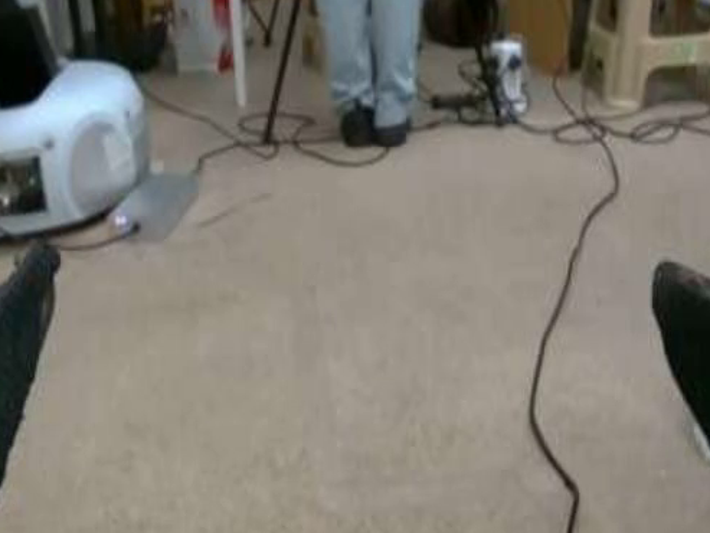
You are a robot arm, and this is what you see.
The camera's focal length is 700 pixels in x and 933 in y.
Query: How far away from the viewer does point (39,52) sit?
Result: Roughly 1.554 m from the viewpoint.
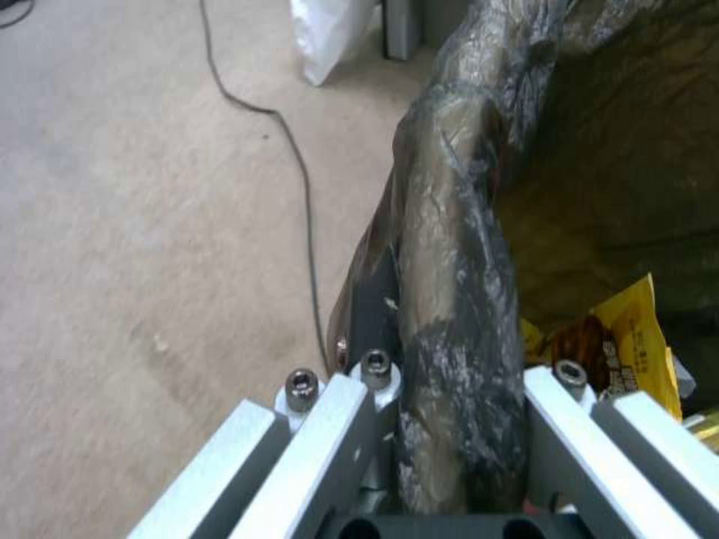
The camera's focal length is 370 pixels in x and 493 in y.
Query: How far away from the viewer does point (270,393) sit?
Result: Roughly 0.522 m from the viewpoint.
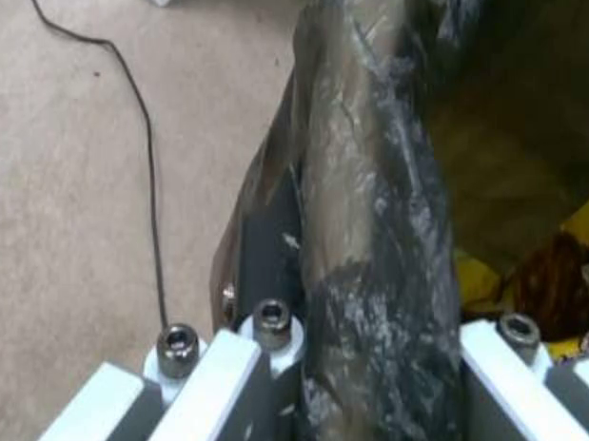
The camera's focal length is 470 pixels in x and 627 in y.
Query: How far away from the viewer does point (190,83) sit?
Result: Roughly 0.754 m from the viewpoint.
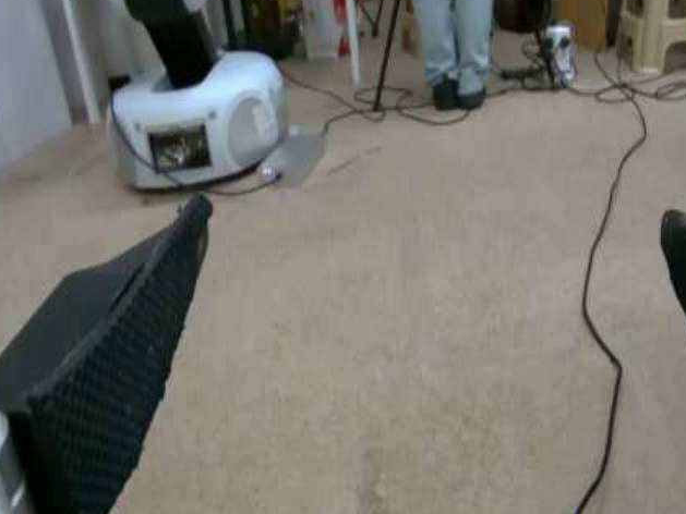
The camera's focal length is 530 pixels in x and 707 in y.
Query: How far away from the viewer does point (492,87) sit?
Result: Roughly 2.028 m from the viewpoint.
